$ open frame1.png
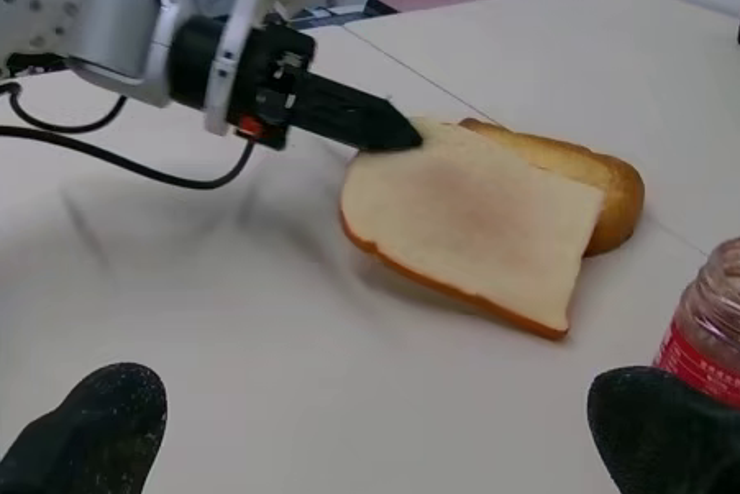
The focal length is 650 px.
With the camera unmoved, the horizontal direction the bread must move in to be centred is left.
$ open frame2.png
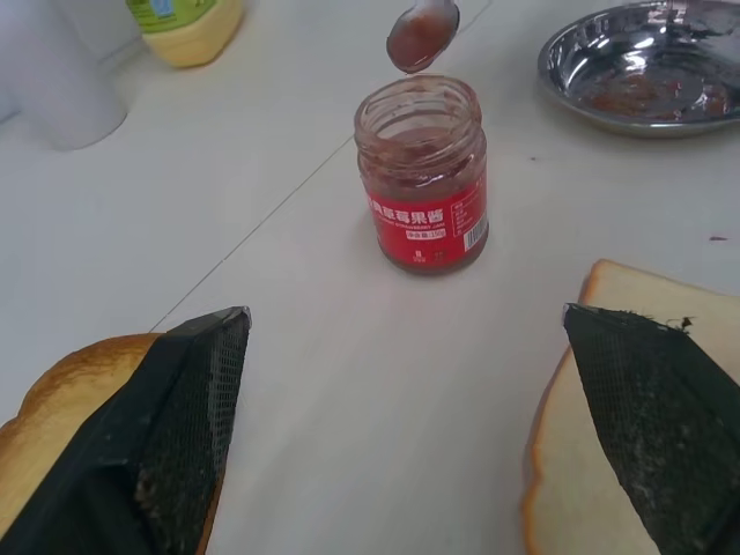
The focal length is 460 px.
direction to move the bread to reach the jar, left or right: left
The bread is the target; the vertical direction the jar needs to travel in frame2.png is down.
